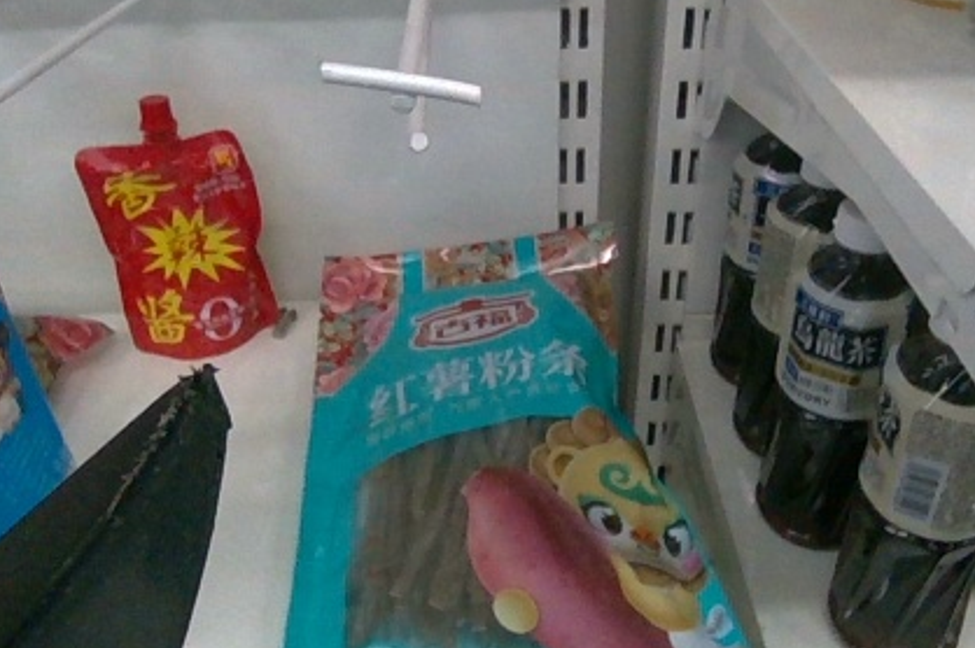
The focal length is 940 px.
I can touch the teal noodle packet with my fingertips by moving 1 cm left, 27 cm down and 21 cm forward.
